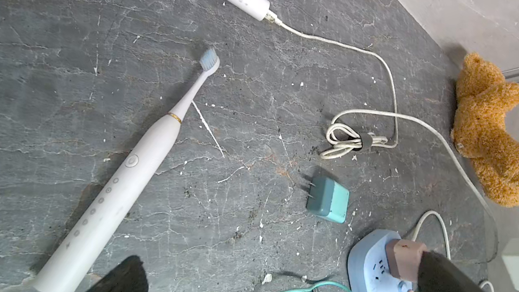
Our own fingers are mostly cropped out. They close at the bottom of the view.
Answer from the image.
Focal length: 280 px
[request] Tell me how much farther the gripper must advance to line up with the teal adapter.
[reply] 191 millimeters
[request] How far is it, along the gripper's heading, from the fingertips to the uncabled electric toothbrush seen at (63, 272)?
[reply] 57 millimeters
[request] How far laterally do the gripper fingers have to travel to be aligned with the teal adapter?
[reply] 52 millimeters to the right
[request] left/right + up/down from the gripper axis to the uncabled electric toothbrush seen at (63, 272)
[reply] 143 millimeters to the left and 79 millimeters down
